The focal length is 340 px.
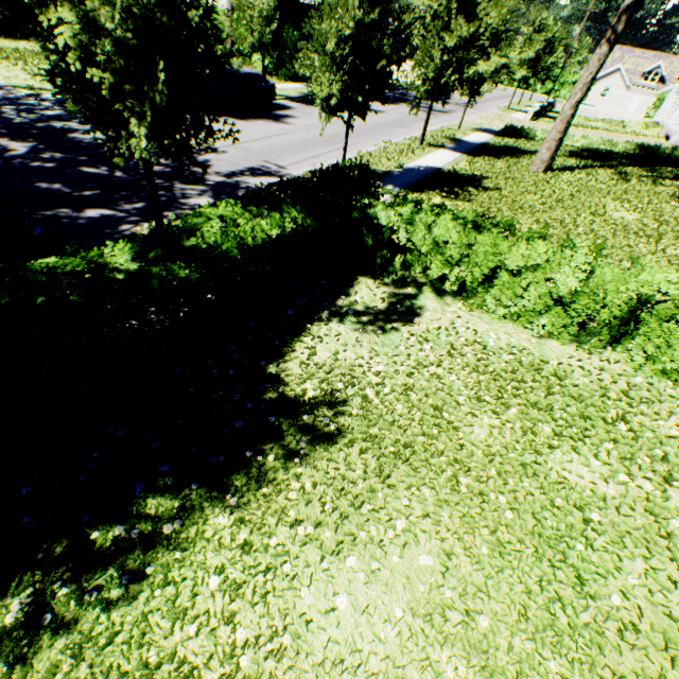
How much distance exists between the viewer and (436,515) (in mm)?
3646

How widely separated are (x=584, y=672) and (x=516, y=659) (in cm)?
55

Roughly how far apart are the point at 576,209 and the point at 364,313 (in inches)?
406

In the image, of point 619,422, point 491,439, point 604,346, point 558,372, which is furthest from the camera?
point 604,346

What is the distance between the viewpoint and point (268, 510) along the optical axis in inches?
144

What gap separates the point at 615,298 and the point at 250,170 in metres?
11.3

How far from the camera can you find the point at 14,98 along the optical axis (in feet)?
45.0

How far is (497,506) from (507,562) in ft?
1.83

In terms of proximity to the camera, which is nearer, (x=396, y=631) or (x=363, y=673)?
(x=363, y=673)

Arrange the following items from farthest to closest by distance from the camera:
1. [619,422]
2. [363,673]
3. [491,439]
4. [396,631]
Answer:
[619,422], [491,439], [396,631], [363,673]

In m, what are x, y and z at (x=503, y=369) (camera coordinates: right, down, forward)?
(2.63, 0.49, 5.45)

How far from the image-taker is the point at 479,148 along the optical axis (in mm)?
19516

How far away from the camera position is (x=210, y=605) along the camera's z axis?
3.01 metres

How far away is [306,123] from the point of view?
18.0 m

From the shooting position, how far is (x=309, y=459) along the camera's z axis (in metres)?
4.12

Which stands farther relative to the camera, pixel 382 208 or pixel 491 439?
pixel 382 208

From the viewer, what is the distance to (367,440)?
429 cm

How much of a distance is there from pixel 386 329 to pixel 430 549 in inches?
141

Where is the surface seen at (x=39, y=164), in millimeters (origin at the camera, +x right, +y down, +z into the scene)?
(-8566, -4988, 9703)

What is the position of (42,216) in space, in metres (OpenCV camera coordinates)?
(-6.83, -2.82, 7.82)

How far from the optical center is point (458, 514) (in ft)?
12.2

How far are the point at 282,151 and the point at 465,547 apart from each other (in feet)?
49.0

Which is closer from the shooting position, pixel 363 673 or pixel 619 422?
pixel 363 673
